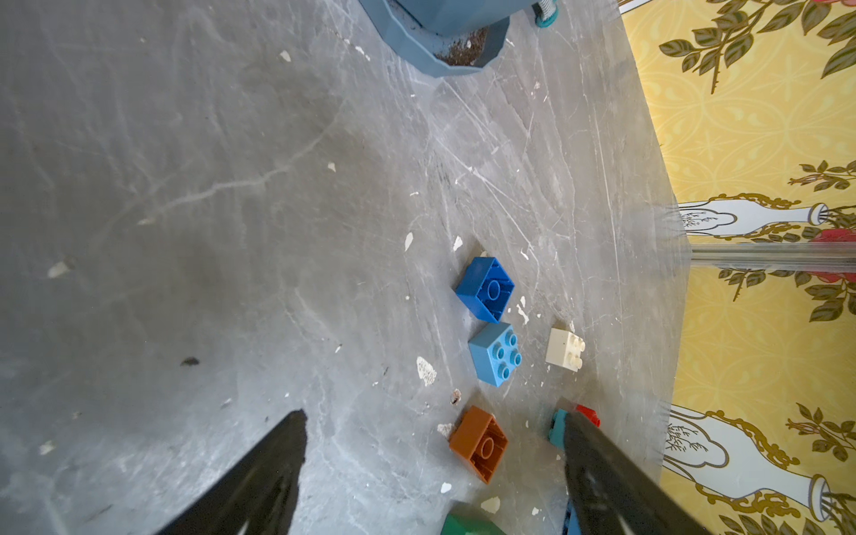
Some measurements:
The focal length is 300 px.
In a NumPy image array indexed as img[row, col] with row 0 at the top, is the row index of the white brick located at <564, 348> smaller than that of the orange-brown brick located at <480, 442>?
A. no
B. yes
B
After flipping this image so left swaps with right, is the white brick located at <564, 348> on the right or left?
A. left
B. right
A
